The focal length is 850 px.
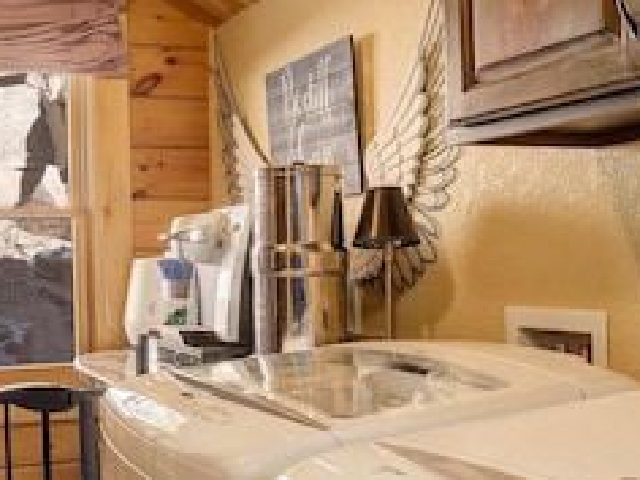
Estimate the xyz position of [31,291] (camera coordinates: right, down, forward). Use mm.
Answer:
(-1088, 194, 3076)

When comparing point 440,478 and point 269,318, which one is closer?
point 440,478

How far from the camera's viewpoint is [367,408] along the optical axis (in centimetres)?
112

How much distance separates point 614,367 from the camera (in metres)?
1.54

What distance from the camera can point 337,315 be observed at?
192 centimetres

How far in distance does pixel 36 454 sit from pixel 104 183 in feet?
3.35

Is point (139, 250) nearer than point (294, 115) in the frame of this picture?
No

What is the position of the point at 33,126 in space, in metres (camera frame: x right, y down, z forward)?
(-1.09, -0.43, 3.13)

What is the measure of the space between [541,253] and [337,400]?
71 cm

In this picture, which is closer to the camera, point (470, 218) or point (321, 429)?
point (321, 429)

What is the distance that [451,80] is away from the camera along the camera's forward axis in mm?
1434

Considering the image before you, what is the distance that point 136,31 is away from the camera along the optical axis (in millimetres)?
3179

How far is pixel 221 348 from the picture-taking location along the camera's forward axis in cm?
209

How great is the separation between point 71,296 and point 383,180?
1.46 m

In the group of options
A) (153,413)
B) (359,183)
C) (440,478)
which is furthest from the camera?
(359,183)

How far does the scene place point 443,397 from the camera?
117 centimetres

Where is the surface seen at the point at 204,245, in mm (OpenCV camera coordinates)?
(-311, 15, 2237)

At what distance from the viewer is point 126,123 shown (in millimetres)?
3135

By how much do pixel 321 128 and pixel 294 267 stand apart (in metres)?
0.70

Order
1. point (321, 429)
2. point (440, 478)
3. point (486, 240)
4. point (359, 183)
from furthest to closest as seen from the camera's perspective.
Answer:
point (359, 183), point (486, 240), point (321, 429), point (440, 478)

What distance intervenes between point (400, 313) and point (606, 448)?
1252mm

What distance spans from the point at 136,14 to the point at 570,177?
2.05m

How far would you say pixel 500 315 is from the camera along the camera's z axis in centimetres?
182
